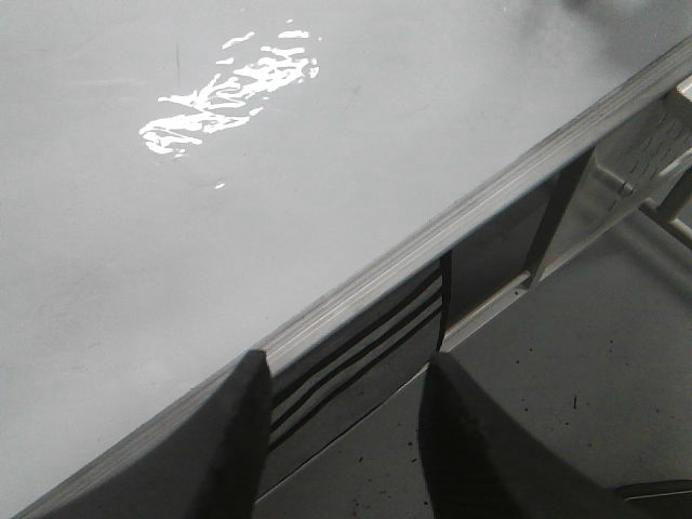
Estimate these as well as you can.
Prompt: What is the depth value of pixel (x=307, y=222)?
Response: 0.252 m or so.

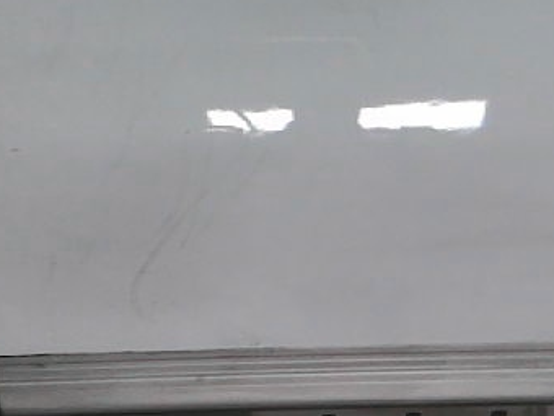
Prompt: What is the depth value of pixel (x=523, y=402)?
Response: 0.260 m or so.

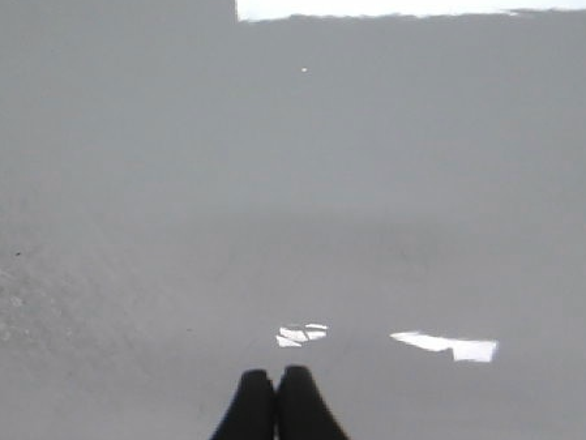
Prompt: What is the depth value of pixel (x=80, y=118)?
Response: 0.332 m or so.

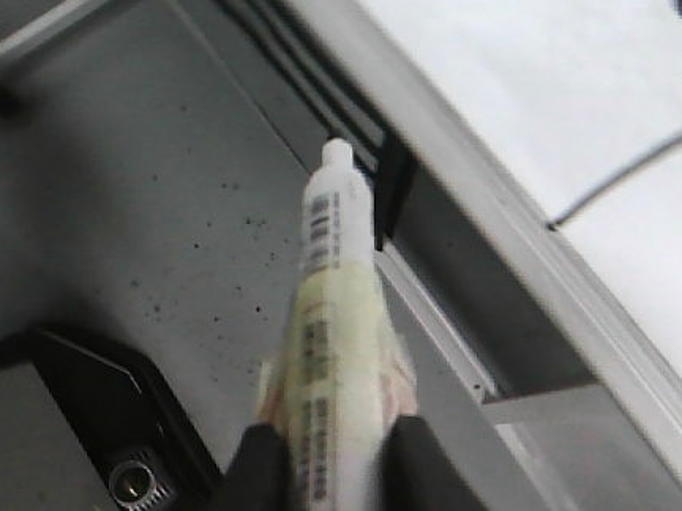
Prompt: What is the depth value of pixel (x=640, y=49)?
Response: 0.207 m or so.

